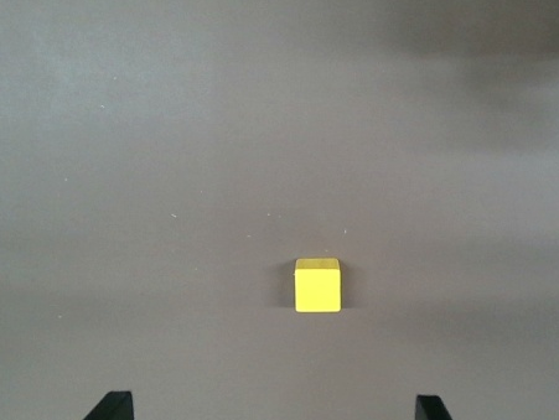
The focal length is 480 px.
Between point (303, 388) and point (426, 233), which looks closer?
point (426, 233)

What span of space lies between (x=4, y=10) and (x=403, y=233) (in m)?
0.505

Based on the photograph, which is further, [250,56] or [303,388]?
[303,388]

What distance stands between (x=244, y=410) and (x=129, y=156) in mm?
343

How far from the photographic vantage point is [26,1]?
0.544 meters

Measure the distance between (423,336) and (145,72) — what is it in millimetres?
445

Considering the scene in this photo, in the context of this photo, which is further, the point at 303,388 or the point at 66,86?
the point at 303,388

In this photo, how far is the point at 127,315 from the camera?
23.36 inches

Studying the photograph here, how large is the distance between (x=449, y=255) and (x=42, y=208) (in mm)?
481

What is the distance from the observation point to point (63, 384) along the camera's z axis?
615mm

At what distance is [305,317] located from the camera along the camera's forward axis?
57.7 cm

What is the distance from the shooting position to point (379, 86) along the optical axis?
1.732 feet

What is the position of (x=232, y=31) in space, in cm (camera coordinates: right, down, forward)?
(-5.0, -19.3, 53.1)

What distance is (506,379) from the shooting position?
0.569 meters

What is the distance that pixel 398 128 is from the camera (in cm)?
53.3

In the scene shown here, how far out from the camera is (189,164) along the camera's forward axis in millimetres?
558

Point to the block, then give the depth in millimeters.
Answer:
(317, 288), 516 millimeters

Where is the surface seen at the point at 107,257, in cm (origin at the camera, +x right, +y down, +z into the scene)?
(-20.5, 5.7, 58.4)
